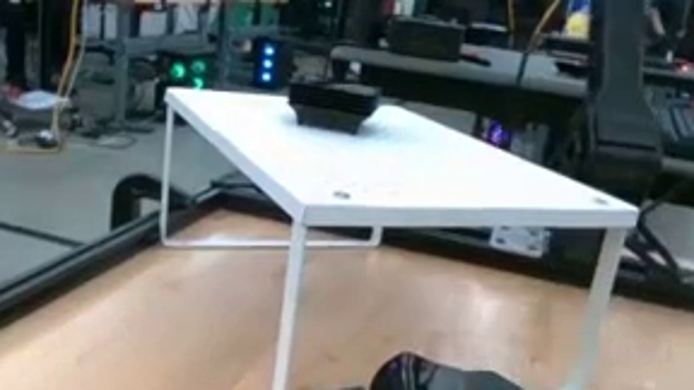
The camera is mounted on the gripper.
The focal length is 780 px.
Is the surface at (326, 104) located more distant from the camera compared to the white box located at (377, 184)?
Yes.
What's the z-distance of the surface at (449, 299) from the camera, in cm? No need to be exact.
66 cm.
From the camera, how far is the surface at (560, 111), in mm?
1109 mm.
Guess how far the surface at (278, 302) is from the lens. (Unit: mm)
605 mm.
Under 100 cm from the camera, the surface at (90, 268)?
Yes.
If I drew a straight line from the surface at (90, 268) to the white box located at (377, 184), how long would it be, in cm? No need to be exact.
28 cm.
